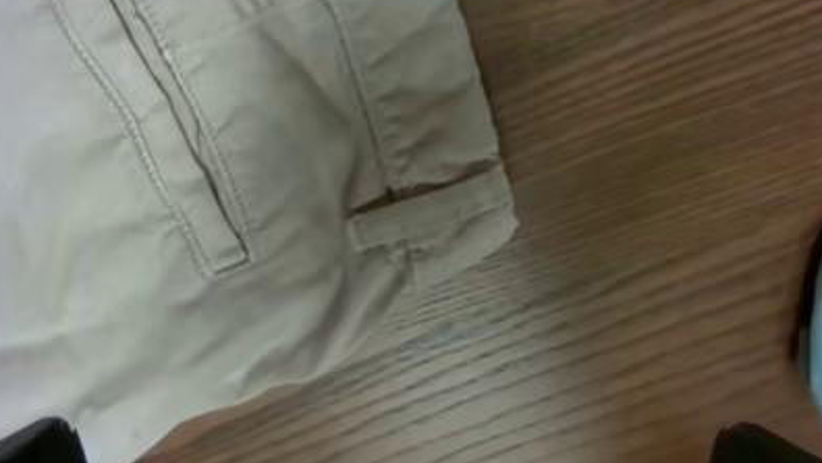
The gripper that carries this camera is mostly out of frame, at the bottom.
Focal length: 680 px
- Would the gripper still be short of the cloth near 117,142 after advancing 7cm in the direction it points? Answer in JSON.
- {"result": true}
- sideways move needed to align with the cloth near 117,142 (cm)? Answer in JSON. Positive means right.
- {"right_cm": -9.6}
